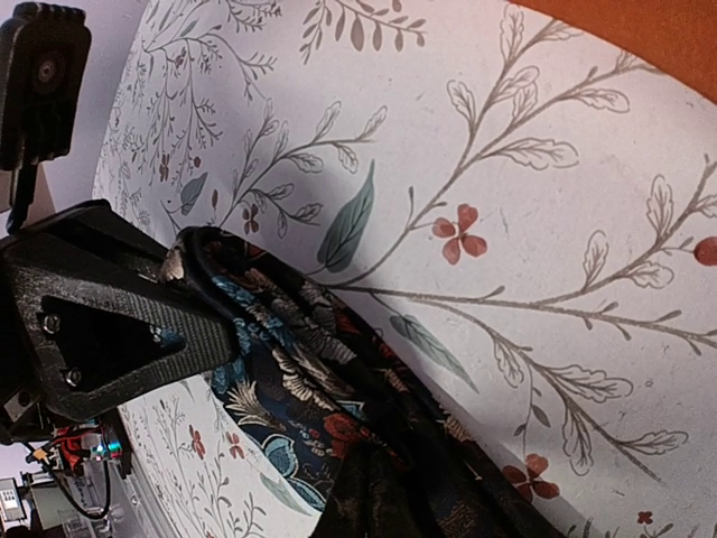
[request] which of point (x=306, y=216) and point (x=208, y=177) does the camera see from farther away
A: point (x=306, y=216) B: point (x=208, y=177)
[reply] B: point (x=208, y=177)
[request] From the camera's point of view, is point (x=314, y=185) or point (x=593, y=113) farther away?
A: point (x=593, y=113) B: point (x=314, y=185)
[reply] B: point (x=314, y=185)
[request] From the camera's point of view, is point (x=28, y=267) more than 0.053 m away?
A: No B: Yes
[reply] B: Yes
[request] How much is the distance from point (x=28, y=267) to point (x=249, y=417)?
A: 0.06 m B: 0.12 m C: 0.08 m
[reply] C: 0.08 m
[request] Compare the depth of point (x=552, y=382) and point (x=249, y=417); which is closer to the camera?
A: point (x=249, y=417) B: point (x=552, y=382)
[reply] B: point (x=552, y=382)
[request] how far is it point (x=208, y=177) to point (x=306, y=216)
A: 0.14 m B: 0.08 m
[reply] B: 0.08 m
